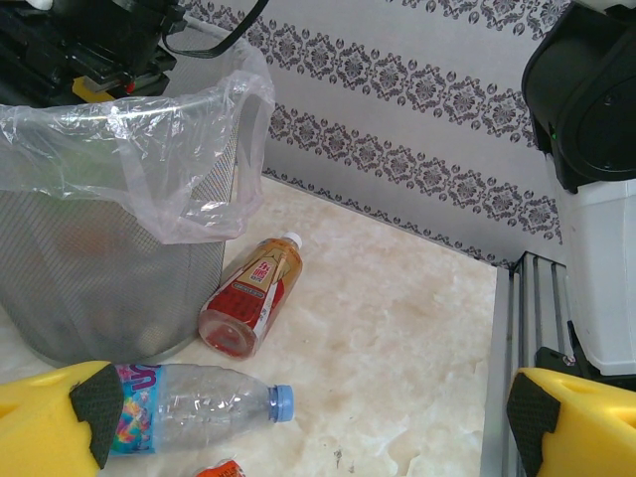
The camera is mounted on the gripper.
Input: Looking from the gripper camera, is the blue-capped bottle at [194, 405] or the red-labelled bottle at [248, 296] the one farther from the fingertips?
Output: red-labelled bottle
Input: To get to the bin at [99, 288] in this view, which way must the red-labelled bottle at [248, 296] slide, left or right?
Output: left
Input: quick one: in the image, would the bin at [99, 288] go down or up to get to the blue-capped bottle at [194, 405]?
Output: down
